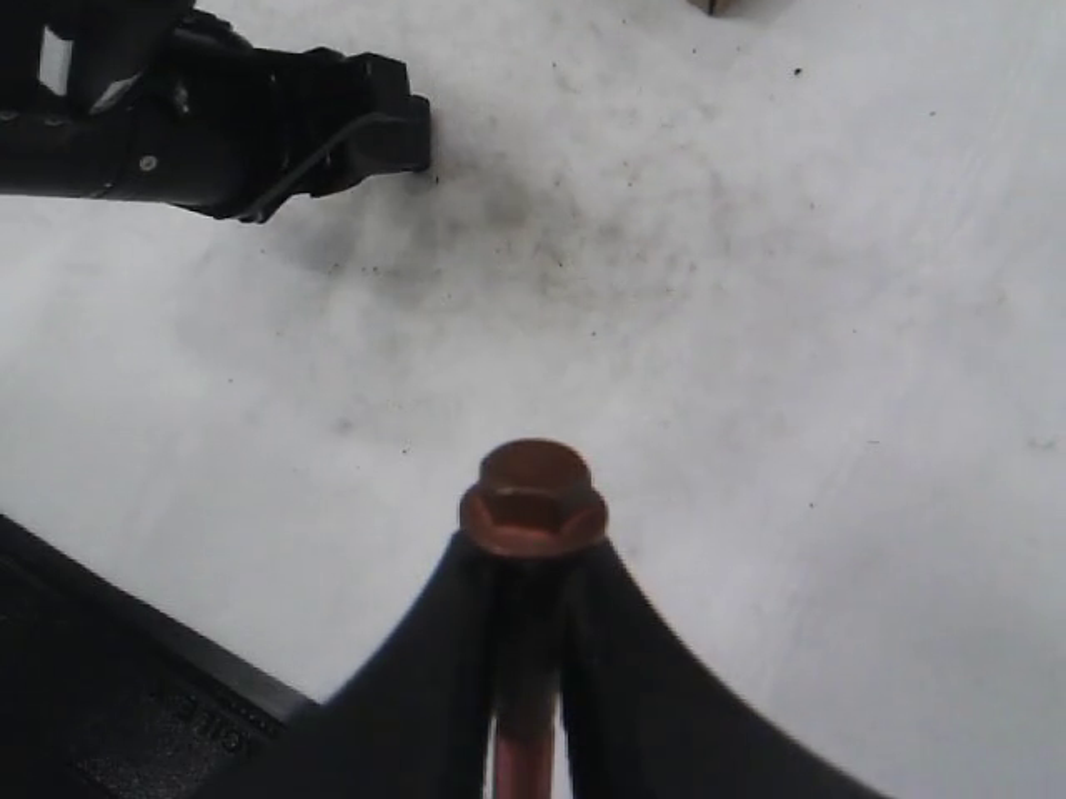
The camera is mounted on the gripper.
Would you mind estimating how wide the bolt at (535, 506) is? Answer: 1.8 centimetres
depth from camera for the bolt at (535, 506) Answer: 10.3 centimetres
